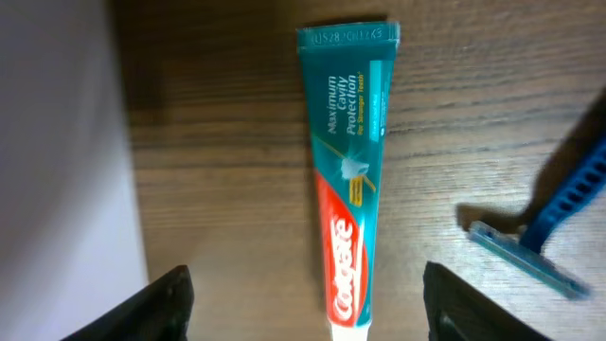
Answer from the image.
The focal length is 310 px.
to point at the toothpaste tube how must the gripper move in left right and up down 0.6 in right; 2.5 in up.
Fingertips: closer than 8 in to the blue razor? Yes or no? Yes.
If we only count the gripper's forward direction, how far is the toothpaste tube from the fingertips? About 1.6 in.
